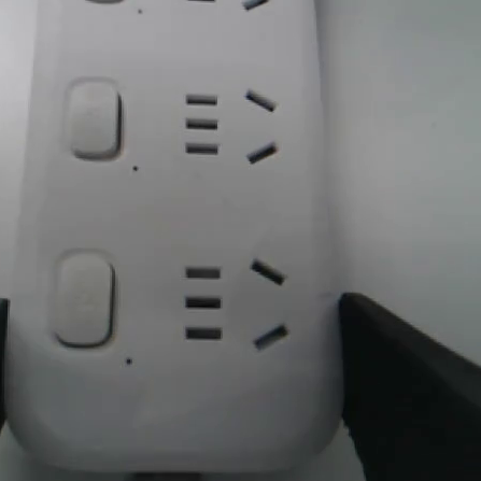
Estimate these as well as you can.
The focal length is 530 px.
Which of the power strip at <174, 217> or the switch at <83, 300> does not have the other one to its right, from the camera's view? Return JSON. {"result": "the power strip"}
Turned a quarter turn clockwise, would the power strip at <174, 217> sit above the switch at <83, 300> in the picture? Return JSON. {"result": "no"}
